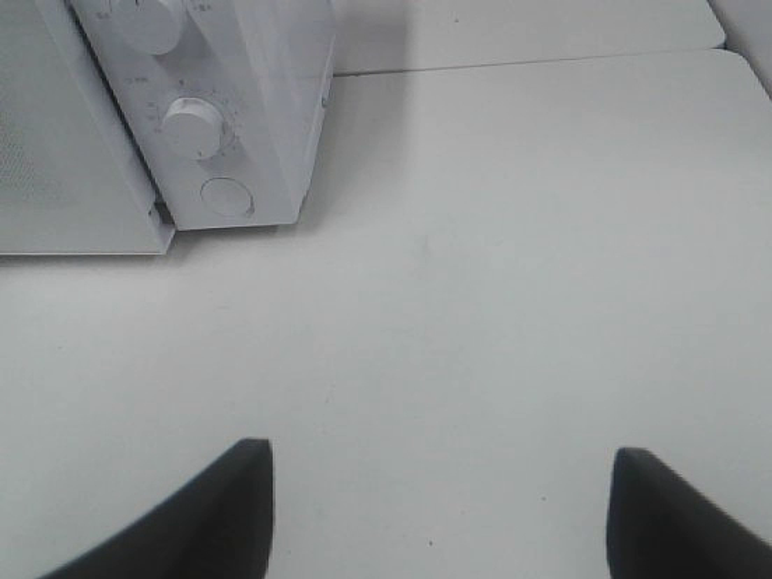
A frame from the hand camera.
Input: Report the distance the microwave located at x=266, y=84 lies ahead of the fingertips along the gripper's heading.
Output: Around 38.7 cm.
Input: For a straight-on approach to the microwave, what lateral and vertical repositioning does the gripper need first?
Output: 11.1 cm to the left, 4.6 cm up.
